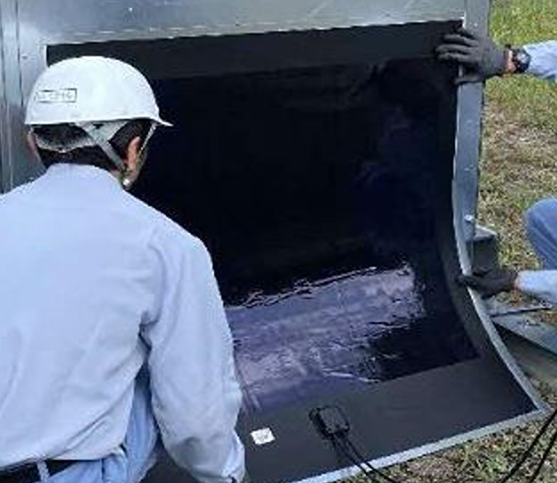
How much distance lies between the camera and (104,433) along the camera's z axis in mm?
2162

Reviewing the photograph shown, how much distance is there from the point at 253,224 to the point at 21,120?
0.93 m

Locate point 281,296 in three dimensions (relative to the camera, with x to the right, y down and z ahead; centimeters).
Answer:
(1, 19, 355)

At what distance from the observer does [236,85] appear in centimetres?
326

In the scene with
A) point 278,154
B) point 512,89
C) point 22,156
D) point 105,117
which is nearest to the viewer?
point 105,117

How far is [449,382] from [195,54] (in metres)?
1.37

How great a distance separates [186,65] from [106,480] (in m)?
1.35

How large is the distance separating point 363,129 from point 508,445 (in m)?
1.15

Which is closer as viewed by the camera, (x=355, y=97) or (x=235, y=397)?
(x=235, y=397)

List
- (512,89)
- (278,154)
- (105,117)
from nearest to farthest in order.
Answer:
(105,117)
(278,154)
(512,89)

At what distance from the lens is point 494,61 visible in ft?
11.8

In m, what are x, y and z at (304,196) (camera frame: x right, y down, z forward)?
(0.09, -0.15, 3.58)

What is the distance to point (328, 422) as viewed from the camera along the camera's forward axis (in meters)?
3.23

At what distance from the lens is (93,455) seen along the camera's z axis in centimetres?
215

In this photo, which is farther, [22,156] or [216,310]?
[22,156]

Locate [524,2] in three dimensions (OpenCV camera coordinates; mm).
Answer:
(2180, -2121, 9327)

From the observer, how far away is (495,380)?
3556mm

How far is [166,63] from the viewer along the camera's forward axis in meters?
3.07

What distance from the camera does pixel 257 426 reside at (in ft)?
10.6

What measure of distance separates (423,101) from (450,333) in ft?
2.67

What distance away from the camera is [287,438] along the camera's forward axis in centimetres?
321

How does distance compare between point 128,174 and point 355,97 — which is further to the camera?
point 355,97

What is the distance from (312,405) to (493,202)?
2.44m
